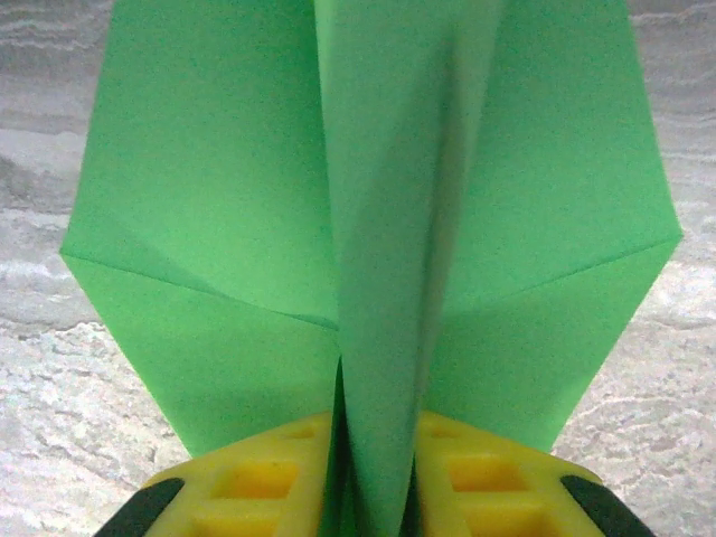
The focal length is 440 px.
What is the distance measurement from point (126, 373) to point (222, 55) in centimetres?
6.6

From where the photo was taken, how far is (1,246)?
0.086m

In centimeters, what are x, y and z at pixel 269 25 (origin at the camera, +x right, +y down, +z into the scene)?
(-1.7, -4.3, 7.7)

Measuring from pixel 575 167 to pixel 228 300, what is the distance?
7.0 cm

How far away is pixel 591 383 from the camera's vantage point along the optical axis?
0.089 meters

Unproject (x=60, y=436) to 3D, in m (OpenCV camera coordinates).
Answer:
(-0.065, 0.036, 0.093)

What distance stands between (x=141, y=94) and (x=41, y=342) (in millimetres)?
55

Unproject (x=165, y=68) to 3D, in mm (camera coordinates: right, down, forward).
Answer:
(-36, -36, 78)

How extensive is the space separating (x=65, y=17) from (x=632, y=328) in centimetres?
12.5

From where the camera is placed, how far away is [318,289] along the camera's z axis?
0.278 ft

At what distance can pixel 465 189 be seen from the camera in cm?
8.0

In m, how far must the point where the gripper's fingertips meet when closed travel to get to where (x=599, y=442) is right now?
0.050

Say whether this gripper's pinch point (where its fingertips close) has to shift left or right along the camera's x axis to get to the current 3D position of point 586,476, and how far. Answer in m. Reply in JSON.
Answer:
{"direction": "right", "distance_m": 0.031}

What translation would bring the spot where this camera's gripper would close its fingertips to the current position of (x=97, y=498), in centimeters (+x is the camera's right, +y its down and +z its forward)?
(-6.0, 1.6, 0.3)

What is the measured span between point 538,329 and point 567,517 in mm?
38

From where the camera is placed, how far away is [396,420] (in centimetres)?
6.0

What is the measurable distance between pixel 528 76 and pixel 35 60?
0.090 metres

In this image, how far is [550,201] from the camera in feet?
0.265

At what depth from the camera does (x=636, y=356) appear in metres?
0.092

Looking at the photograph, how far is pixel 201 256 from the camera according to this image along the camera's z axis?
0.084m

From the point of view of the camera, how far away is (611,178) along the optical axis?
0.081m
